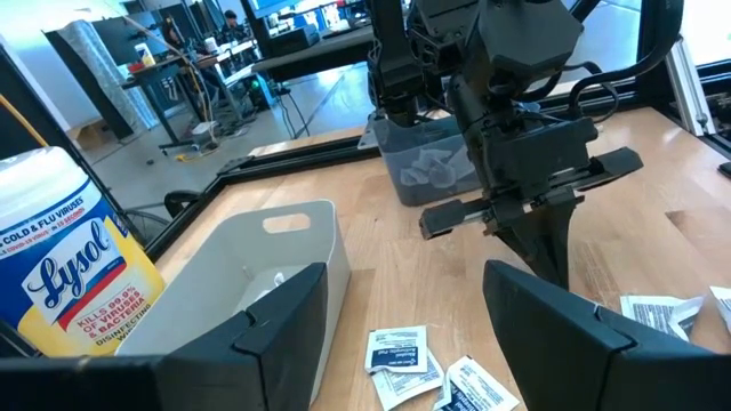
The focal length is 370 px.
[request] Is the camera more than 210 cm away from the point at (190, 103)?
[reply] yes
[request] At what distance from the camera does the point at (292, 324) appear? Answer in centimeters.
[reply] 7.3 cm
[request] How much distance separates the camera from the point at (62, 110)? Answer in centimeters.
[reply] 416.3 cm
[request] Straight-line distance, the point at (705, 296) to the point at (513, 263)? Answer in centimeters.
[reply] 13.6 cm
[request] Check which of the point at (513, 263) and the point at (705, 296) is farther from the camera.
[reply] the point at (513, 263)
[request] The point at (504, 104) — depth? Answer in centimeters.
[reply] 28.2 cm
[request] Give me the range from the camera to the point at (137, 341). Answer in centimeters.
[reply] 28.1 cm
